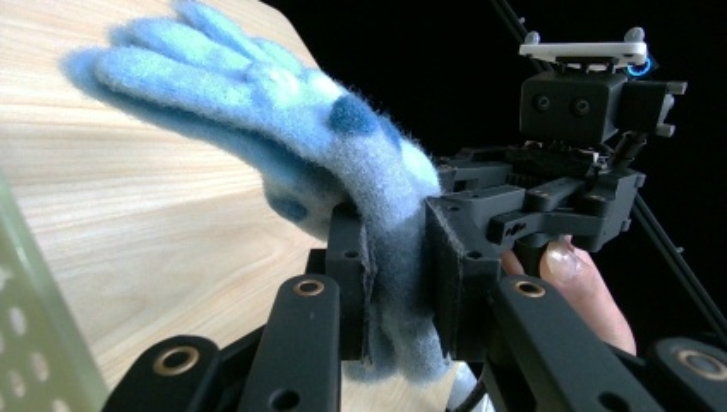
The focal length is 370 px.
Between pixel 355,328 and pixel 288,268, how much farther out is the latter?
242mm
From the viewpoint of this shot, is pixel 354,327 under 40mm away? (yes/no)
no
Which is closer to where the photo was taken from, pixel 223,328 or pixel 679,309?
pixel 223,328
Please determine how far apart pixel 223,328 and pixel 354,327 are.
196mm
In this picture, how far from the camera is pixel 23,52?
231mm
Give me the depth of pixel 585,381.
43mm
Pixel 355,328 is how far from pixel 23,52?
288mm
